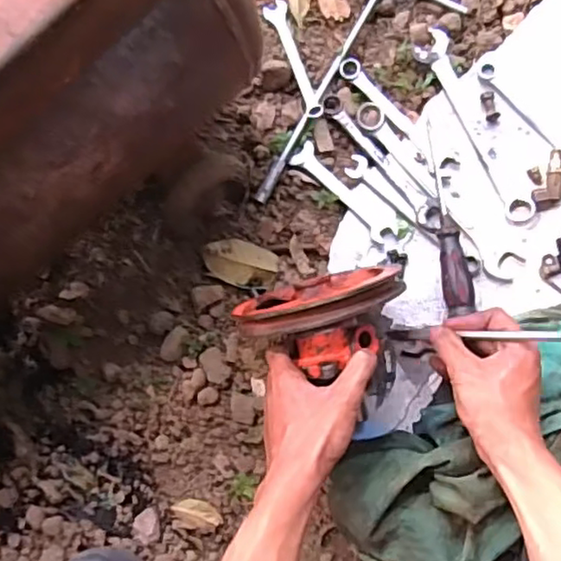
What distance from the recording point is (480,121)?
635 millimetres

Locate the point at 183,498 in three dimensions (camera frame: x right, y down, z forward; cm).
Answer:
(-9.2, 20.9, 60.6)

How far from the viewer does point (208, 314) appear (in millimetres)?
643

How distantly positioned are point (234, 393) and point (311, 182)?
0.746 ft

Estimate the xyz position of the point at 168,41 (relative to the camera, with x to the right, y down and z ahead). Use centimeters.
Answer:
(-7.7, -16.5, 45.5)

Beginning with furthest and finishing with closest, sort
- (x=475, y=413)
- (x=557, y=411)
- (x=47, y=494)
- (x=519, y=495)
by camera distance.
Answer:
(x=47, y=494) > (x=557, y=411) > (x=475, y=413) > (x=519, y=495)

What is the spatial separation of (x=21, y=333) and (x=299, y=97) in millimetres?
380

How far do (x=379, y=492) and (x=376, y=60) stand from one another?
0.441m

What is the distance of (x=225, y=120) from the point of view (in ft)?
2.270

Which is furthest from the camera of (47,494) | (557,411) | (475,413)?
(47,494)

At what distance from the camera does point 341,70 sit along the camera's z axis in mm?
672

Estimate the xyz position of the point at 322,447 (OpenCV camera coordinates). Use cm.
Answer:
(3.1, 12.2, 46.0)

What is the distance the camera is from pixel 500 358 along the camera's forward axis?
1.586 ft

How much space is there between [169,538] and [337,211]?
359 mm

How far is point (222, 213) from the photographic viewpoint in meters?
0.647

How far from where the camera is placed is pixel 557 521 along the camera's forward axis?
396mm

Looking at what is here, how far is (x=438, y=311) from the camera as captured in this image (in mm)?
604

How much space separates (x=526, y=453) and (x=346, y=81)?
1.365 ft

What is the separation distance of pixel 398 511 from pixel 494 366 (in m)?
0.149

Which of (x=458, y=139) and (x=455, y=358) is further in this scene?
(x=458, y=139)

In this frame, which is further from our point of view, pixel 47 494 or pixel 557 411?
pixel 47 494

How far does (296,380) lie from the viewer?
499mm

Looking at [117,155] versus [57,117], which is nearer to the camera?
[57,117]
